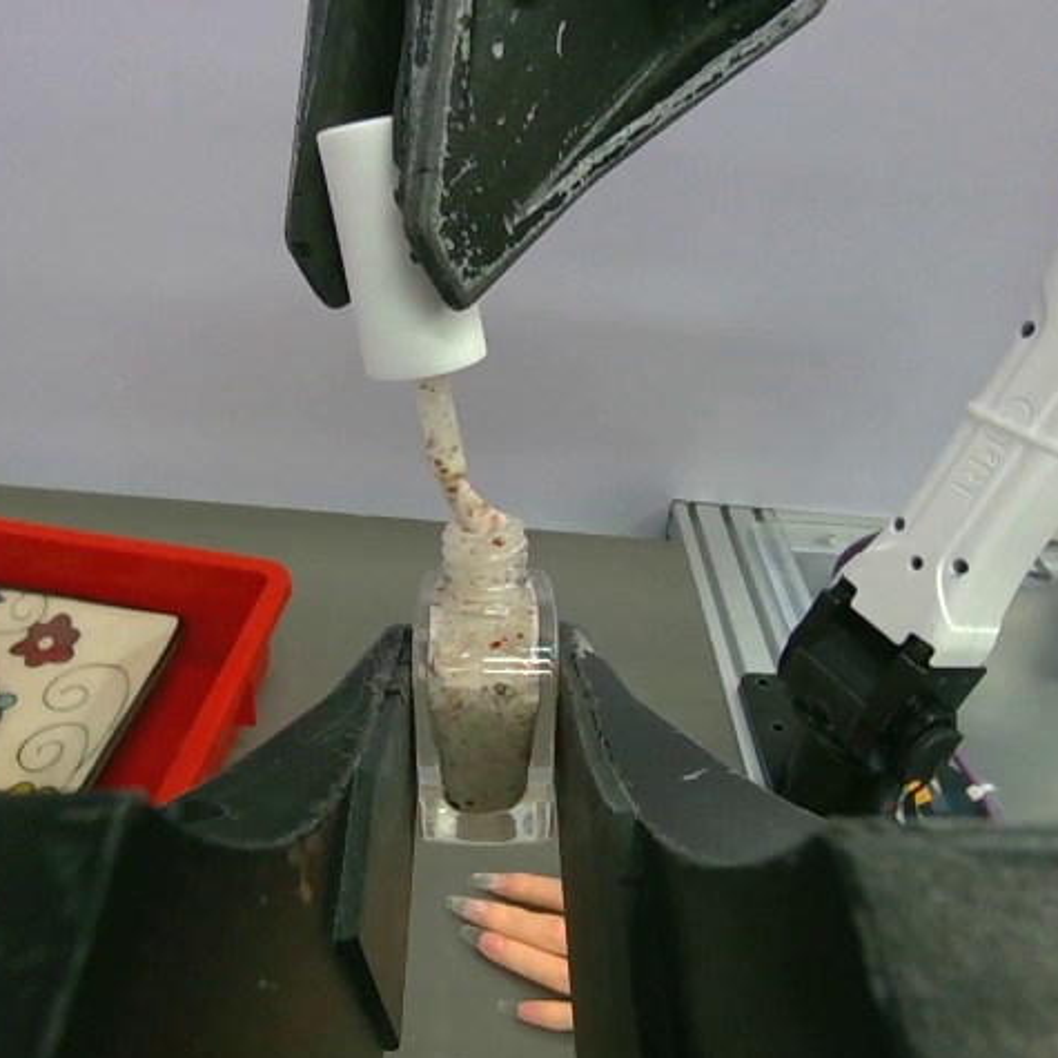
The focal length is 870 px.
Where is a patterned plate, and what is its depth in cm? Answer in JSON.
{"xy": [76, 662], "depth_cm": 52.1}
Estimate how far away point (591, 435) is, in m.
0.72
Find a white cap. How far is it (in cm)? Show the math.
Location: (413, 335)
Edge pixels: (372, 121), (430, 375)
Size in pixels = sqrt((430 - 372)**2 + (375 - 121)**2) = 261 px
Actual size ~ 2.9 cm
Distance from the camera = focal length * actual size / size in pixels = 870 * 2.9 / 261 = 9.7 cm
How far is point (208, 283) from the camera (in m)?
0.66
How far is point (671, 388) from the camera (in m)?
0.70
